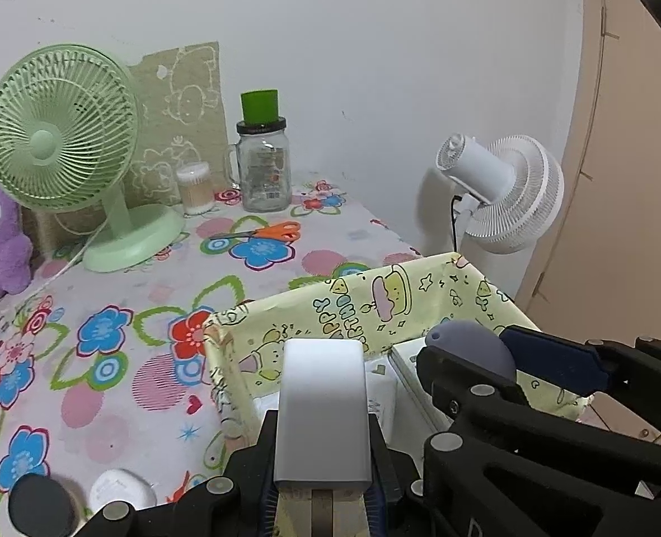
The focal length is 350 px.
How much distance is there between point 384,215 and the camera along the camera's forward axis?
0.81 m

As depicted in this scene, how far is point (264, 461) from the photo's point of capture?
0.08m

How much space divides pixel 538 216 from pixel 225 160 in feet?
1.94

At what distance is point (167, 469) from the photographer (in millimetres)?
201

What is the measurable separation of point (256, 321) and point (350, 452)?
138 millimetres

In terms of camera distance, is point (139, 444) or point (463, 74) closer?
point (139, 444)

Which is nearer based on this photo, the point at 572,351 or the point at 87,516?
the point at 572,351

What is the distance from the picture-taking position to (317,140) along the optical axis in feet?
2.10

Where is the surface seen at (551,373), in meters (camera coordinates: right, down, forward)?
(0.088, 0.037, 0.112)

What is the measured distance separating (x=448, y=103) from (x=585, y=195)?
587 mm

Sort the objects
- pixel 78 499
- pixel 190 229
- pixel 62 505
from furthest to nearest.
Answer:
pixel 190 229 → pixel 78 499 → pixel 62 505

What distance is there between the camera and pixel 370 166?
0.72m

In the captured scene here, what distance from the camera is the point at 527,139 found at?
63.2cm

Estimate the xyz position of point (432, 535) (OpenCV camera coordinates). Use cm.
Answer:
(2.1, 5.1, 5.1)

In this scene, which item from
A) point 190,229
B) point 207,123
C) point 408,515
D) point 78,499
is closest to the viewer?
point 408,515

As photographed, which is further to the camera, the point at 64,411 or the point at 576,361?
the point at 64,411

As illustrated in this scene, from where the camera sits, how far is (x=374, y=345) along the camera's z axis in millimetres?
261

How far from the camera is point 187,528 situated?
0.165 feet

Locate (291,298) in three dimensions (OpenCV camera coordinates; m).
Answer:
(-0.024, 0.018, 0.212)

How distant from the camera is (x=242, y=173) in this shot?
0.49 metres

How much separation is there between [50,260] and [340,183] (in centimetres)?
58.1

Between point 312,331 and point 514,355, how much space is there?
13.4 centimetres

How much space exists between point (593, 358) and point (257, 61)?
608 millimetres
